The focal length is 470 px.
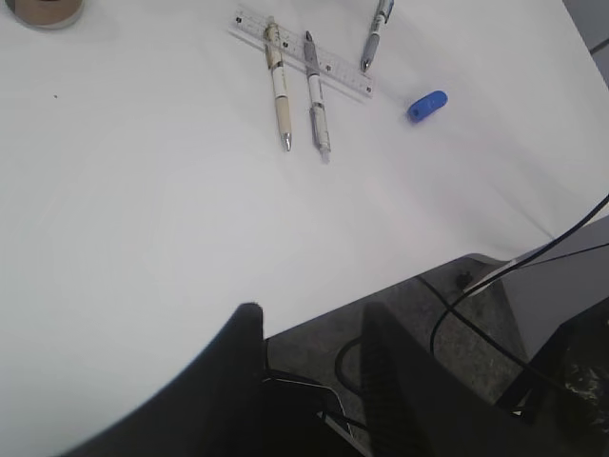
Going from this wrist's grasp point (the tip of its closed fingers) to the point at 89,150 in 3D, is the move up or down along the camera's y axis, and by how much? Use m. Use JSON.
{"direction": "up", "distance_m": 0.079}

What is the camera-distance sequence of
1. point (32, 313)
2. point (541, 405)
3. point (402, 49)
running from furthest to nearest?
1. point (402, 49)
2. point (541, 405)
3. point (32, 313)

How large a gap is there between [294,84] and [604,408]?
0.47m

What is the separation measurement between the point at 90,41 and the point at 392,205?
31.0 cm

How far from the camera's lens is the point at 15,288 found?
31.0 cm

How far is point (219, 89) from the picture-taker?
429 millimetres

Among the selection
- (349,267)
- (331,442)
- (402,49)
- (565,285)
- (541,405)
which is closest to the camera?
(349,267)

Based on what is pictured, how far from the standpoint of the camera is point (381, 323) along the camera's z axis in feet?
0.34

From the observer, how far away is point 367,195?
0.47 meters

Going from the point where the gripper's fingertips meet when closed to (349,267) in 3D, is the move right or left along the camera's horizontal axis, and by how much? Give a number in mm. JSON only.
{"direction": "right", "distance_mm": 38}

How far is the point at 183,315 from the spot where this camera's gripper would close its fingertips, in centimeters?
25.3

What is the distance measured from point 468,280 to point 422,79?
102.0 cm

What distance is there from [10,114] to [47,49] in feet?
0.21

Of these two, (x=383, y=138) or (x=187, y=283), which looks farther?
(x=383, y=138)

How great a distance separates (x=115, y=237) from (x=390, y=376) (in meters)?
0.30

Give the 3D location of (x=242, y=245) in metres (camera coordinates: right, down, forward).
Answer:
(-0.053, 0.027, 0.390)

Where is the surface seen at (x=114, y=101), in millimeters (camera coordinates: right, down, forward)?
(-154, -90, 381)

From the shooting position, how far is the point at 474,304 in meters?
1.42

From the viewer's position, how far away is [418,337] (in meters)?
1.29

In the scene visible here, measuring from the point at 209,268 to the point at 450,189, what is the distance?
0.952 feet

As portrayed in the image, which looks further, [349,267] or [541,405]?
[541,405]

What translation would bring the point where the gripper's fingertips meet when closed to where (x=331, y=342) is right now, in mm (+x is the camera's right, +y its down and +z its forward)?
(63, 290, 1049)

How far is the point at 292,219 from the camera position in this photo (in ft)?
1.38

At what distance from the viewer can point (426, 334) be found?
51.56 inches

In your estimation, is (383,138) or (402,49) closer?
(383,138)

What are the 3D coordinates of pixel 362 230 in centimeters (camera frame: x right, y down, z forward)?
(5.4, 1.7, 45.0)

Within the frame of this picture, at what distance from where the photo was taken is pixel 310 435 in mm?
813
